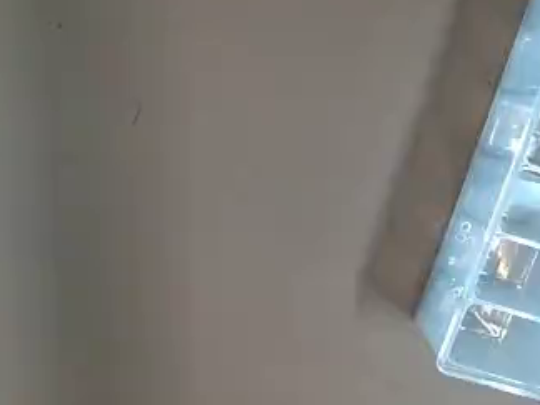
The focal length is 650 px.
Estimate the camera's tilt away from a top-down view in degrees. 11°.
